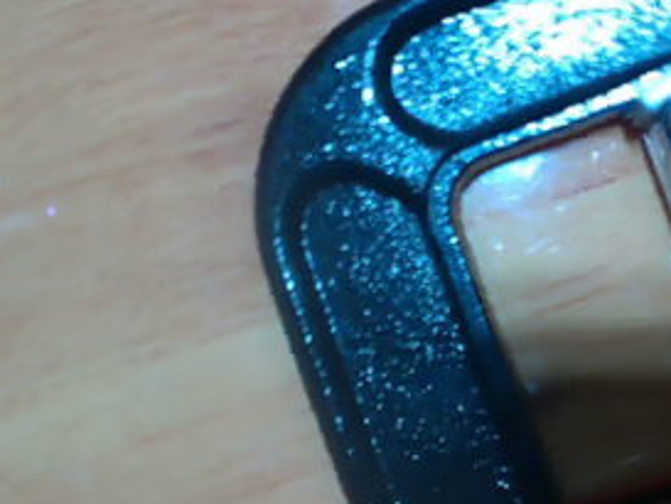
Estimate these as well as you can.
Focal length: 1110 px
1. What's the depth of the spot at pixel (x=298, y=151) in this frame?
9.7in
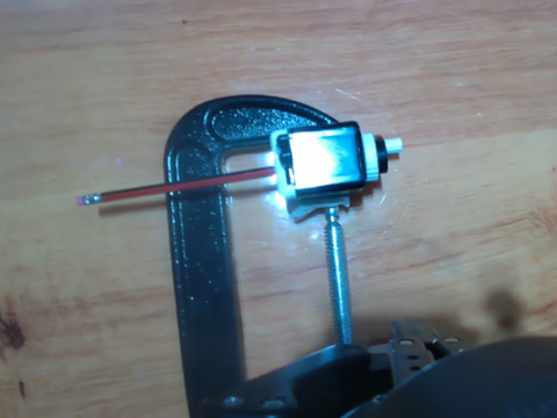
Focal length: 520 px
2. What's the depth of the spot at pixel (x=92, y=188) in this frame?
16.9in
